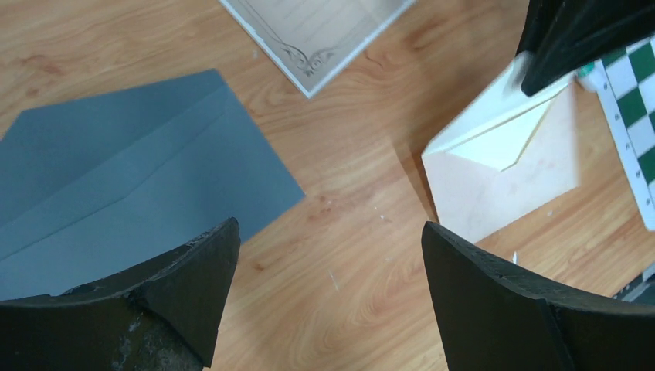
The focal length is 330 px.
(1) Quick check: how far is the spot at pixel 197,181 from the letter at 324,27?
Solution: Roughly 16.4 centimeters.
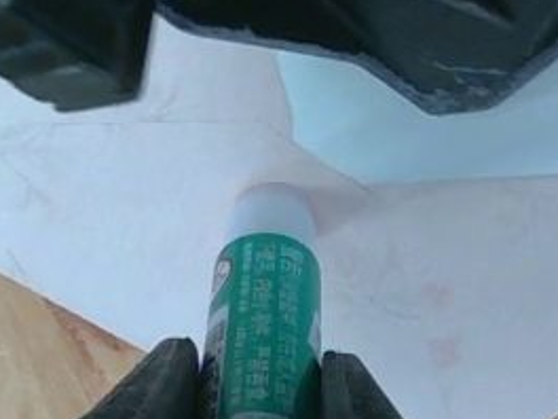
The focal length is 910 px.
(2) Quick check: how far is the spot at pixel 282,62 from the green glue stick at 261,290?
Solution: Roughly 4.2 centimeters.
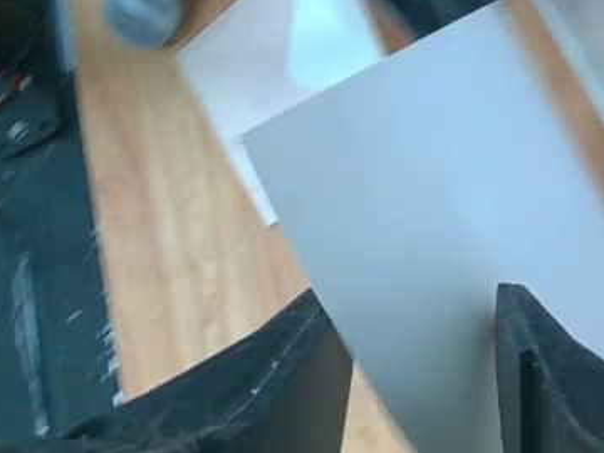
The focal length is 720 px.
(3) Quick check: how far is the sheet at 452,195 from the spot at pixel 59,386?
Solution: Roughly 44.1 centimeters.
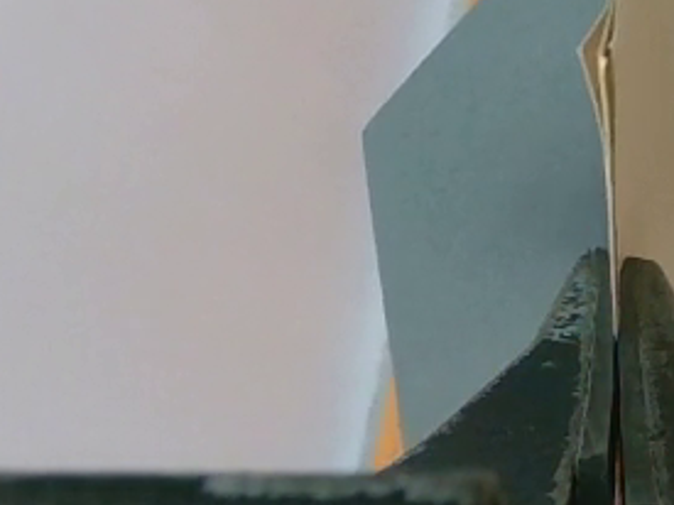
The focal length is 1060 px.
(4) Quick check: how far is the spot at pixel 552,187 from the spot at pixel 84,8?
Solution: Roughly 43.9 centimeters.
